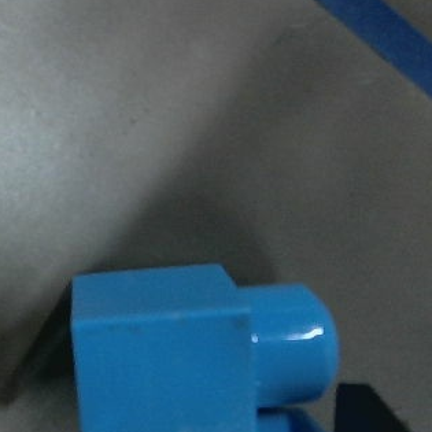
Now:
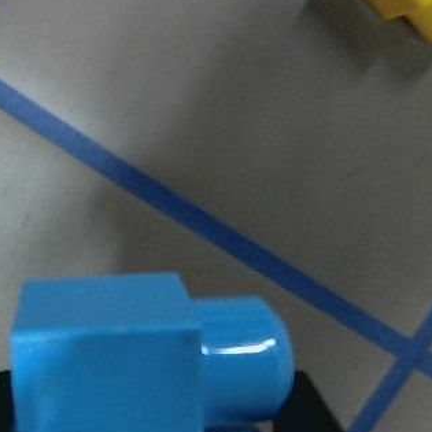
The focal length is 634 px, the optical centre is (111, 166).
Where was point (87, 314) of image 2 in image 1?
moved
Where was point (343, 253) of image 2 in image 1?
out of view
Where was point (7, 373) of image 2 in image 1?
on the gripper
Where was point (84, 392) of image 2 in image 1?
moved
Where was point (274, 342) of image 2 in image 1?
moved
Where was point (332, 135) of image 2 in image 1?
out of view
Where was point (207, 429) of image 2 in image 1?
moved
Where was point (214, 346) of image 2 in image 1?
moved
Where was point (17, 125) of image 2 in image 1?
out of view
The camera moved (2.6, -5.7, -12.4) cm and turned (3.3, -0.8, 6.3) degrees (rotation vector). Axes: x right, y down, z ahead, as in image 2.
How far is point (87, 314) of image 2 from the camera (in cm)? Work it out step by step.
In image 1: it moved, so can't triangulate
Estimated depth ≈ 12.9 cm
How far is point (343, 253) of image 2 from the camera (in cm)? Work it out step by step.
In image 1: out of view, so can't triangulate
Estimated depth ≈ 28.1 cm
